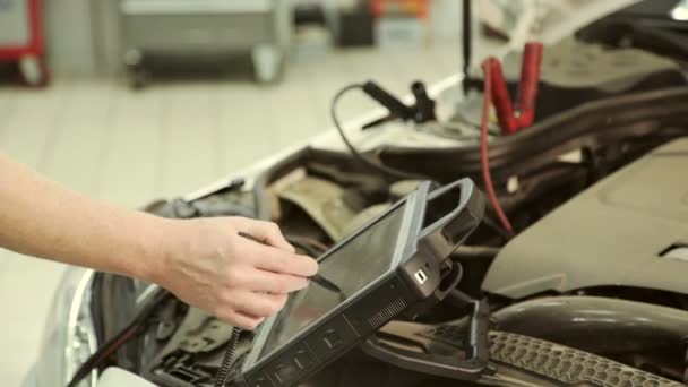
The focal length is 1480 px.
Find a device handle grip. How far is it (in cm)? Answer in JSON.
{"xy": [454, 217], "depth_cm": 175.9}
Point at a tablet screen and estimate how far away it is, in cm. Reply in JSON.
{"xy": [341, 273], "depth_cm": 188.1}
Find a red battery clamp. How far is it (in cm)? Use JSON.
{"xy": [525, 91], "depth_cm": 243.7}
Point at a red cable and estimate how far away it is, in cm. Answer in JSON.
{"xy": [484, 145], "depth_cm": 227.1}
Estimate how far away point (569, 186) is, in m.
2.400
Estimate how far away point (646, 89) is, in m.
2.492
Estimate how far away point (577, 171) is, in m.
2.388
